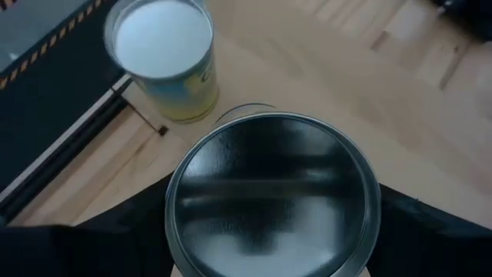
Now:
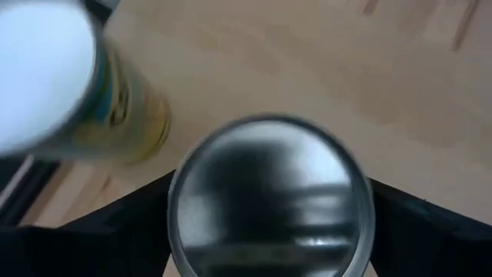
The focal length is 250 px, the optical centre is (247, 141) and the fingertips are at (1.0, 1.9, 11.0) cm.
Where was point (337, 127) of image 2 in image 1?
[338, 121]
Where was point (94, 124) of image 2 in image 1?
[197, 78]
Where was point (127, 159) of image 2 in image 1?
[180, 116]
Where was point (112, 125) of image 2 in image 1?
[201, 83]
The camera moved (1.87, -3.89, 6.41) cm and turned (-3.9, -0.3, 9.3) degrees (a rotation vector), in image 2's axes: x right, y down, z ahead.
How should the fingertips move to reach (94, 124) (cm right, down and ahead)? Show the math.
Same point in image 1: (197, 78)
Lens distortion: small
Without the rotation = (197, 78) rotated by (3.9, 0.3, -9.3) degrees = (186, 69)
Shift in x = 186 - 94 = 92 px
Pixels from centre = 186 - 247 = -61 px
Depth = (focal length * move right - pixels from centre * move ahead) / shift = (250 * 1.87 - (-61) * 6.41) / 92 = (467.5 - (-391.01)) / 92 = 858.51 / 92 = 9.3 cm
Right of the camera = (x - centre x) * depth / focal length = (94 - 247) * 9.3 / 250 = -5.7 cm
Down from the camera = (y - centre y) * depth / focal length = (124 - 141) * 9.3 / 250 = -0.6 cm
From the fingertips = (right, down, depth) - fingertips = (-5.7, -0.6, 9.3) - (1.0, 1.9, 11.0) = (-6.7, -2.5, -1.7) cm
Between the fingers? no
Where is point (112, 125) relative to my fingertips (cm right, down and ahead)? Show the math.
Same point in image 1: (201, 83)
Lens distortion: small
Without the rotation = (201, 83) rotated by (3.9, 0.3, -9.3) degrees = (191, 73)
Shift in x = 191 - 112 = 79 px
Pixels from centre = 191 - 247 = -56 px
Depth = (focal length * move right - pixels from centre * move ahead) / shift = (250 * 1.87 - (-56) * 6.41) / 79 = (467.5 - (-358.96)) / 79 = 826.46 / 79 = 10.5 cm
Right of the camera = (x - centre x) * depth / focal length = (112 - 247) * 10.5 / 250 = -5.7 cm
Down from the camera = (y - centre y) * depth / focal length = (125 - 141) * 10.5 / 250 = -0.7 cm
From the fingertips = (right, down, depth) - fingertips = (-5.7, -0.7, 10.5) - (1.0, 1.9, 11.0) = (-6.7, -2.6, -0.5) cm
Between the fingers? no
